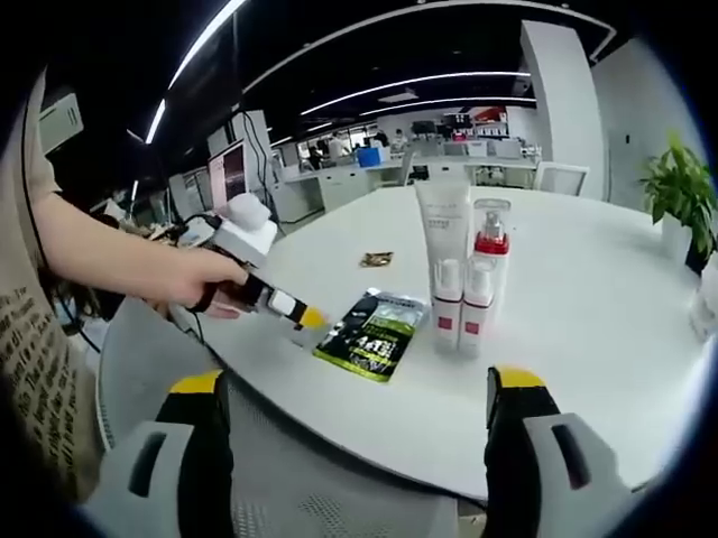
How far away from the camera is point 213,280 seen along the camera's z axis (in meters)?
0.222

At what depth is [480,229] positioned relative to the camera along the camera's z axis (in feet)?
0.720

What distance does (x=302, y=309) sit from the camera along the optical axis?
0.265 metres

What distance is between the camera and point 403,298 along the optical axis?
1.216 ft

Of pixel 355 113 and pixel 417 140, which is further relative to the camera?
pixel 355 113

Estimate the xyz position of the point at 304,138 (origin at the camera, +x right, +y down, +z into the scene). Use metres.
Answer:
(-1.224, -3.081, 4.867)

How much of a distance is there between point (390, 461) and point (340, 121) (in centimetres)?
606.2

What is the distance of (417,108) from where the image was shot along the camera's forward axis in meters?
4.483

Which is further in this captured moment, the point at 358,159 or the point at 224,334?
the point at 358,159

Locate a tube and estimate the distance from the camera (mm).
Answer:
(447, 226), 238 mm

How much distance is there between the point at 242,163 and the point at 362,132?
5312 millimetres

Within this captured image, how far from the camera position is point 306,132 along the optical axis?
189.47 inches

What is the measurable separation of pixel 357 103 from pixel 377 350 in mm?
5948

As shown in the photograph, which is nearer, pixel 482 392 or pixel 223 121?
pixel 482 392

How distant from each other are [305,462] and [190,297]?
21.8cm

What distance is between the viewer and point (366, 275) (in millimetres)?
465

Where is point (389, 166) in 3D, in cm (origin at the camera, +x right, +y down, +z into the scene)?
(39.7, -122.5, 261.4)

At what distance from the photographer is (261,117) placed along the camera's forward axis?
393.4 centimetres
